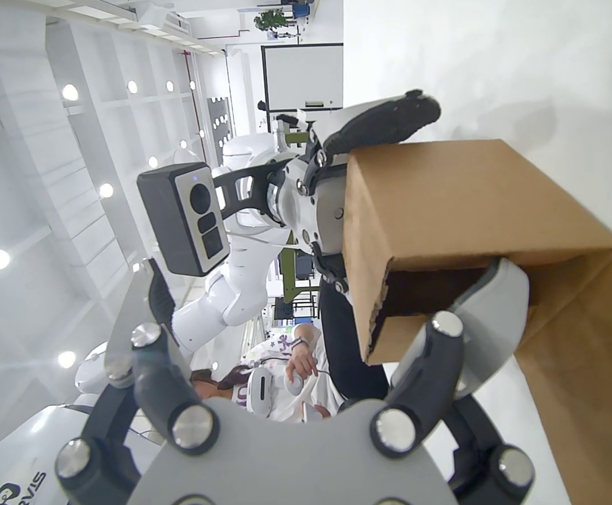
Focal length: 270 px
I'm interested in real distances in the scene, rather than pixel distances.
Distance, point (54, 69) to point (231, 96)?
Roughly 337 centimetres in a straight line.
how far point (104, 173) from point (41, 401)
My estimate is 371 centimetres.
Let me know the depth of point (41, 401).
Looks like 360 centimetres.
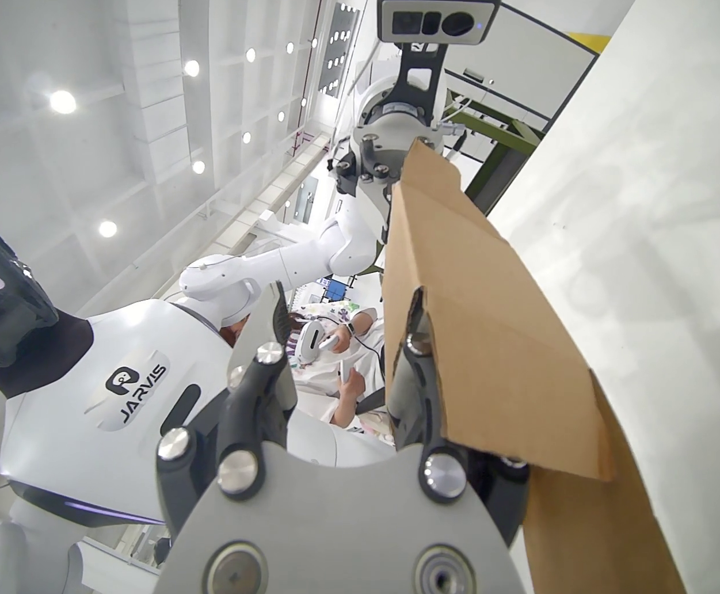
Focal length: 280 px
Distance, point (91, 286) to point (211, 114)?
Roughly 340 centimetres in a straight line.
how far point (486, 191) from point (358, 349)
My estimate is 75 centimetres.
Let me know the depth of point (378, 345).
Looks like 95 centimetres.
